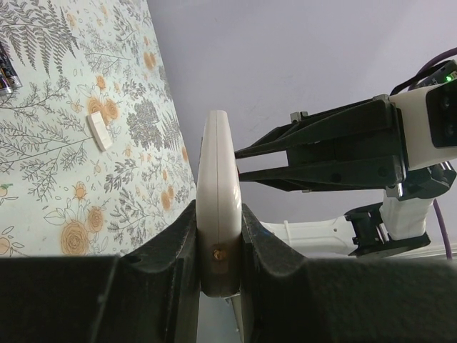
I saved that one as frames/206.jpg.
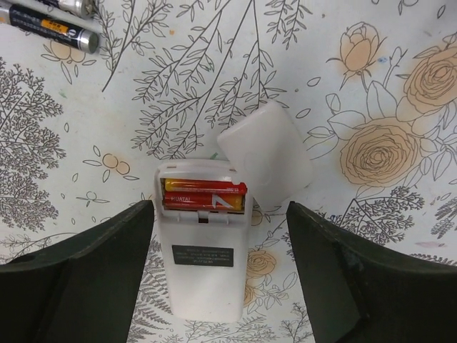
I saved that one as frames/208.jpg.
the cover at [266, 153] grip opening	36 mm.
